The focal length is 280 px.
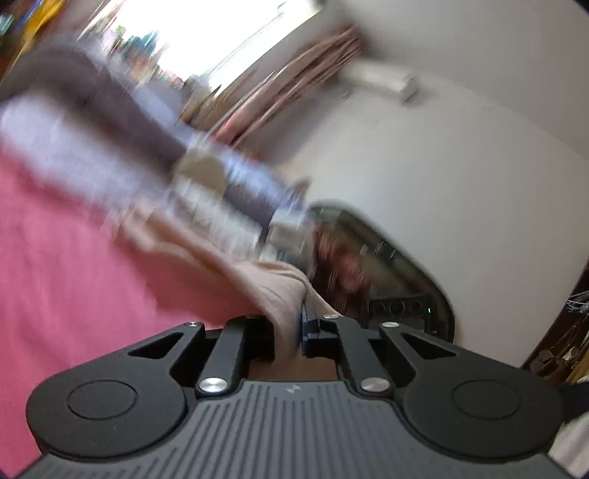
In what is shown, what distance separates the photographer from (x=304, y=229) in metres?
1.110

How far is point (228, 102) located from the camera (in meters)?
2.261

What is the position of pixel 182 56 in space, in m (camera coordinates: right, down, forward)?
(-1.205, -1.927, 2.226)

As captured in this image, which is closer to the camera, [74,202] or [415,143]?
[74,202]

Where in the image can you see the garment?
[272, 280]

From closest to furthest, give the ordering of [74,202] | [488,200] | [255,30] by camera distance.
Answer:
[74,202]
[488,200]
[255,30]

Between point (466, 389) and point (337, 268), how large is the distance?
110.6cm

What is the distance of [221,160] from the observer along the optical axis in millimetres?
1082

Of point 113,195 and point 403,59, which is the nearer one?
point 113,195

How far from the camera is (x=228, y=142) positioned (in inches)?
90.44

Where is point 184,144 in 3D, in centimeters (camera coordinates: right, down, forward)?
(-43.4, -36.8, 94.6)

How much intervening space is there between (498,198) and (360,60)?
200.0 cm

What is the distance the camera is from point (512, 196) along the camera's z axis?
4.466ft

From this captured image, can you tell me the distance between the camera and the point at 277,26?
2.280 meters

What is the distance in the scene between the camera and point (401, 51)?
6.835ft

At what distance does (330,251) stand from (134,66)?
2.573m

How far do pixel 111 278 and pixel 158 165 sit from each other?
0.726 m

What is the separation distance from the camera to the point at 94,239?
33.0 centimetres

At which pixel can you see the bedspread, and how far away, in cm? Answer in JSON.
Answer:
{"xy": [74, 276], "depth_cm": 24.3}
